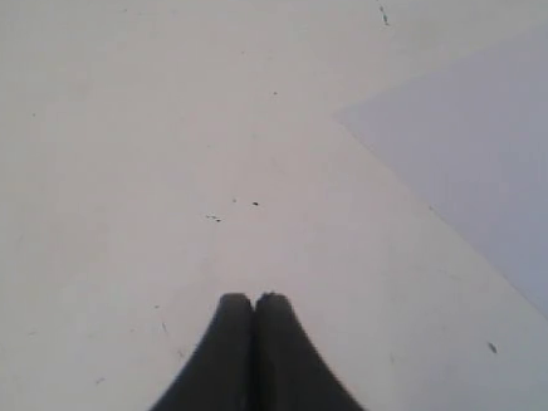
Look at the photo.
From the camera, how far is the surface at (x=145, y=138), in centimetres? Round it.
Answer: 38
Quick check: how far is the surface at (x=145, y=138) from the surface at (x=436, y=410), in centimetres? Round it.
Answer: 23
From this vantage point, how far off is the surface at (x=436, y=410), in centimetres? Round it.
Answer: 24
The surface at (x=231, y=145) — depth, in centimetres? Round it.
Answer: 37
